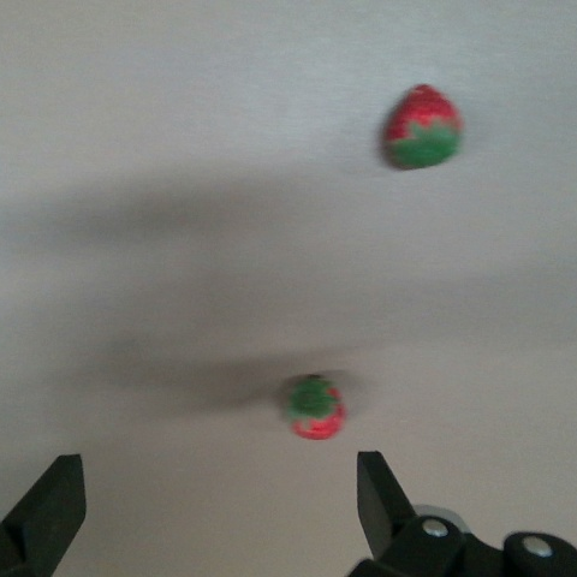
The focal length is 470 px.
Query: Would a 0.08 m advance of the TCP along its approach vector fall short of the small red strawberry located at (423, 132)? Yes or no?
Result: no
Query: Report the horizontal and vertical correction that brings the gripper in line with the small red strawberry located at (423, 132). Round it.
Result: right by 0.08 m, then up by 0.12 m
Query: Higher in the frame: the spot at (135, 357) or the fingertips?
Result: the spot at (135, 357)
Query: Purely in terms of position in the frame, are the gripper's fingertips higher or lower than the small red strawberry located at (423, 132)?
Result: lower
